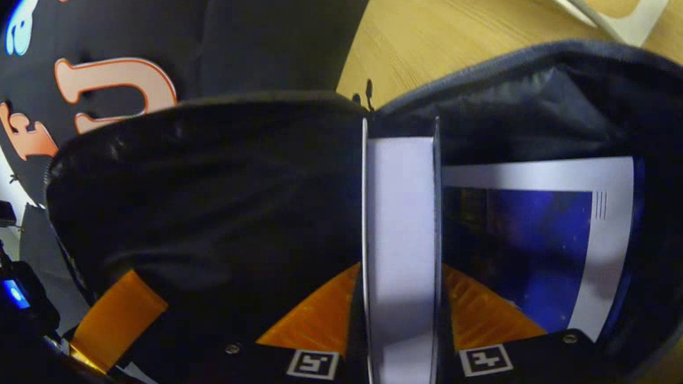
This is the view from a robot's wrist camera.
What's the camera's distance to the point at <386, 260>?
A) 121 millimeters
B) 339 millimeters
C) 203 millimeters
A) 121 millimeters
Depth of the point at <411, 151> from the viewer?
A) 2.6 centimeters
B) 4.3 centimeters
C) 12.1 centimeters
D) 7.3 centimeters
C) 12.1 centimeters
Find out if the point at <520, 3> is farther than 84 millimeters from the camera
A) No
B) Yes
B) Yes
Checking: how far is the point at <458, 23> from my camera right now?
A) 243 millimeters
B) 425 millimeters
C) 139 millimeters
A) 243 millimeters
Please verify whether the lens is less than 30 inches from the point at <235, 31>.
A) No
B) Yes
B) Yes
